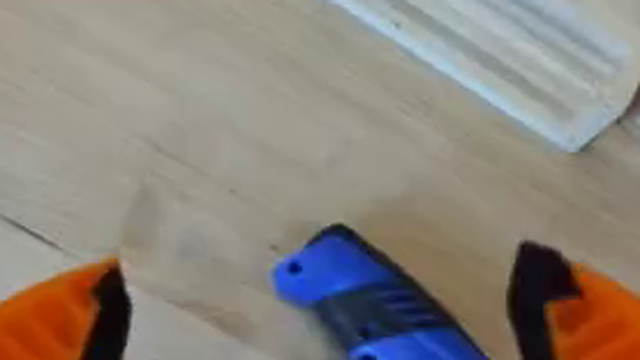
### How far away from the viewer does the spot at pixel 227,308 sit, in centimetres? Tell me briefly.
Roughly 37.8 cm from the viewpoint.

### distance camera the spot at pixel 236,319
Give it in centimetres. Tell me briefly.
Estimated at 37.6 cm.

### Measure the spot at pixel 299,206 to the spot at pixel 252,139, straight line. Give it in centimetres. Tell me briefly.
Roughly 4.0 cm in a straight line.

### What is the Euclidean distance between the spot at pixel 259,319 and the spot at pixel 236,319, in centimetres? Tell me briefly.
Around 1.1 cm.

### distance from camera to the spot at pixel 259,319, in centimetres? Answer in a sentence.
That's 37.9 cm.

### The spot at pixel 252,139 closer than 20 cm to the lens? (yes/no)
no

